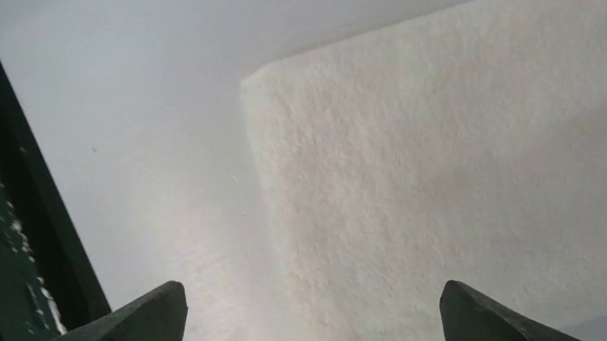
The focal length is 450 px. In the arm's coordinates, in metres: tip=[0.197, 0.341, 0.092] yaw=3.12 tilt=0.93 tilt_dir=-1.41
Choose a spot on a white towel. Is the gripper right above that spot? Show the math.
White towel: pixel (507, 146)
Spot straight below the gripper: (350, 275)
Offset right in the picture ≈ 0.074 m
Offset up in the picture ≈ 0.062 m
Picture right, in the arm's axes = (cos(yaw), sin(yaw)) = (cos(3.12), sin(3.12)) = (-1.000, 0.022)
Picture up, in the arm's axes = (-sin(yaw), cos(yaw)) = (-0.022, -1.000)
Move = offset right × picture right + offset up × picture up = 0.074 × (-1.000, 0.022) + 0.062 × (-0.022, -1.000) = (-0.075, -0.060) m
Target = tip + move = (0.197, 0.341) + (-0.075, -0.060) = (0.122, 0.281) m
Length of the move = √((-0.075)² + (-0.060)²) = 0.096 m
Lined up (within 0.02 m)? 0.096 ≥ 0.02, so no
